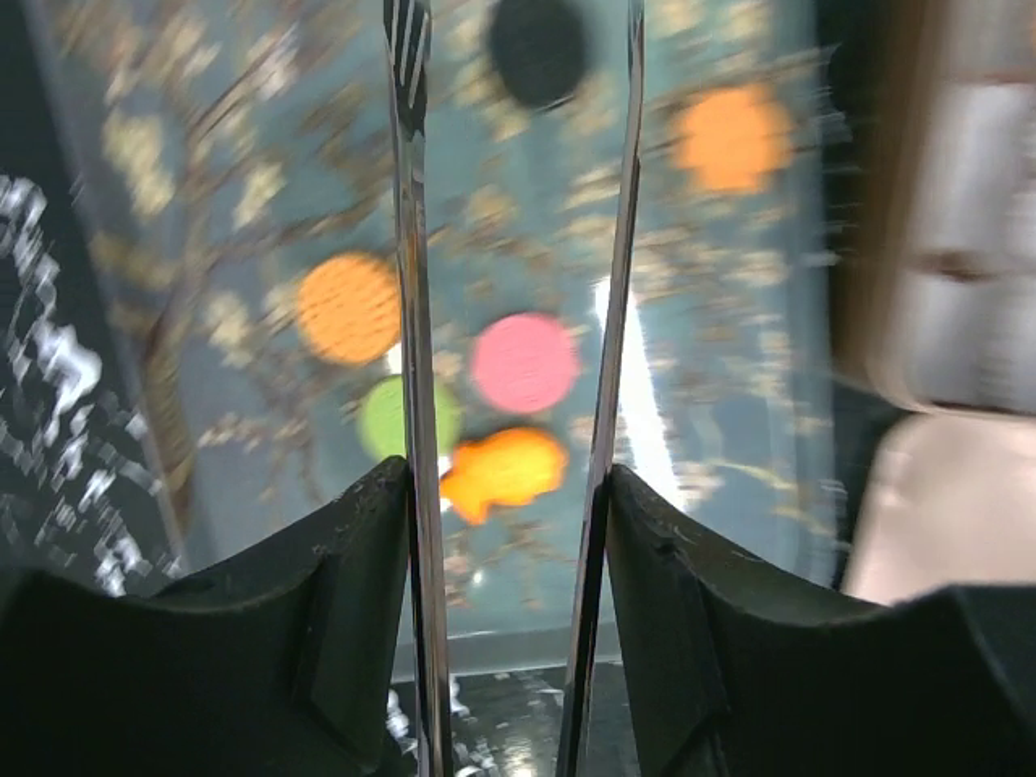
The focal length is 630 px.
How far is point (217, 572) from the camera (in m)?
0.080
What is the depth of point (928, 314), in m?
0.255
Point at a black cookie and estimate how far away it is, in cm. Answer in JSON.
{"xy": [538, 46], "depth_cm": 25.2}
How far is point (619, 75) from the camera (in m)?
0.263
